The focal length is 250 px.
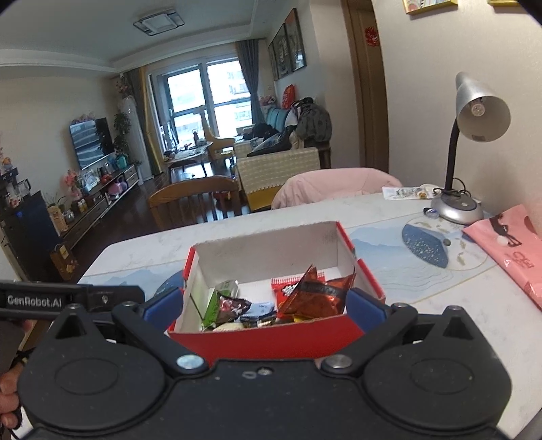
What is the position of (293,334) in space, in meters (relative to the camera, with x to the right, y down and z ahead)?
(0.032, 0.125, 0.285)

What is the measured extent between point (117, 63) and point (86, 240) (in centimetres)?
331.4

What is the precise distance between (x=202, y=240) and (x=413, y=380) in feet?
2.244

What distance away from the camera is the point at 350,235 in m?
0.601

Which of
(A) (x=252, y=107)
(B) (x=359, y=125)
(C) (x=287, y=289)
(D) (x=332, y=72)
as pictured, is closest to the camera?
(C) (x=287, y=289)

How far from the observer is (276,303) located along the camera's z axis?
444mm

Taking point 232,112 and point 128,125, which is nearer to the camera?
point 128,125

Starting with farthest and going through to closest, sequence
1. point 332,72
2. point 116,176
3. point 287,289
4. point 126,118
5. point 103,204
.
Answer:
1. point 126,118
2. point 116,176
3. point 103,204
4. point 332,72
5. point 287,289

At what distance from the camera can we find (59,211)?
2048mm

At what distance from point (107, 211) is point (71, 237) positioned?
45.52 inches

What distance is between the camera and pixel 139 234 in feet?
8.436

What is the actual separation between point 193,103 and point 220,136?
92.3cm

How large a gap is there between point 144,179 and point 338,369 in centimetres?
516.8

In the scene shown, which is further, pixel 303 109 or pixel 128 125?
pixel 128 125

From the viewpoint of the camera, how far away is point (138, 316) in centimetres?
7.5

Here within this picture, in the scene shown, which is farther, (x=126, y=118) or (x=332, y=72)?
(x=126, y=118)

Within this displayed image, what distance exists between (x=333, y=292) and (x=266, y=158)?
1.842 metres

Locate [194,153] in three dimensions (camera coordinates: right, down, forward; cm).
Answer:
(-106.9, -115.6, 355.2)

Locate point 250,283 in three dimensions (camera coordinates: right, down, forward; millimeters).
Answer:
(-32, 106, 505)

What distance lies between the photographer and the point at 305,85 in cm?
238.5

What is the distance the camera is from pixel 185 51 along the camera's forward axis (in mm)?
3545

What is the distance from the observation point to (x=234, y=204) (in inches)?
45.84

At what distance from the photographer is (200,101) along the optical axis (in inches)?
175.75
